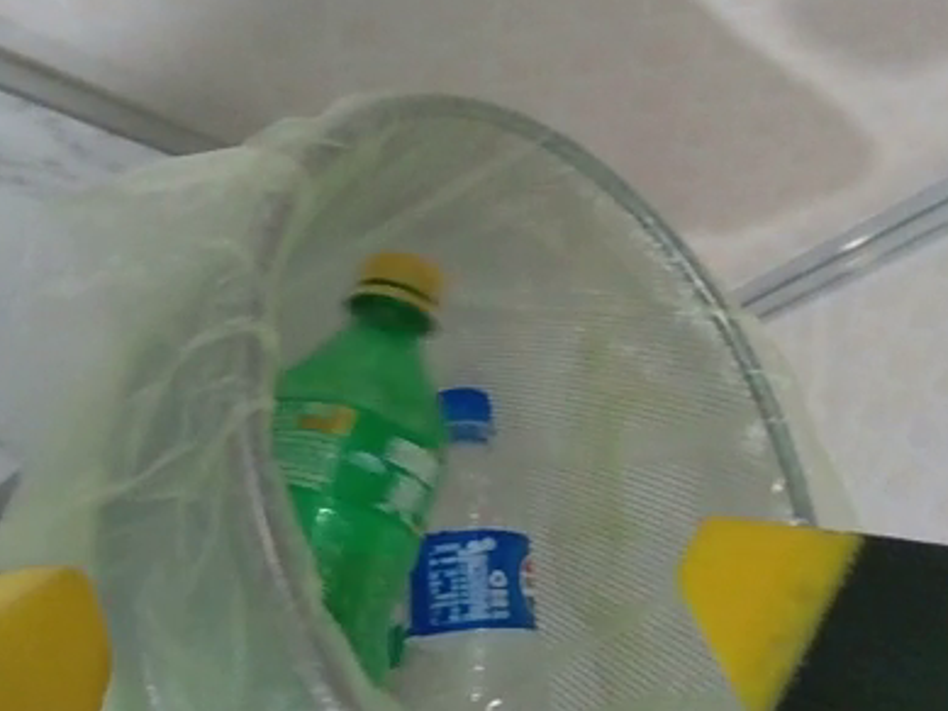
### If a scanner read this picture from top to bottom, which of the blue-capped bottle seen at x=469, y=678 or the green bottle seen at x=357, y=415 would get scanned first?
The green bottle

### Scrolling through this picture from its upper end, which of the green bottle seen at x=357, y=415 or the blue-capped bottle seen at x=469, y=678 do you come across first?
The green bottle

